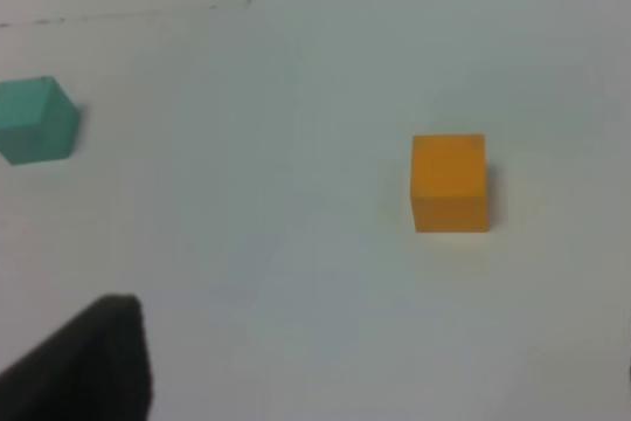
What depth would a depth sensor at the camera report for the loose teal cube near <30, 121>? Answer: roughly 44.6 centimetres
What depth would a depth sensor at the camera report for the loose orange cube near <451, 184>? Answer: roughly 38.0 centimetres
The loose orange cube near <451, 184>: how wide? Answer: roughly 4.1 centimetres
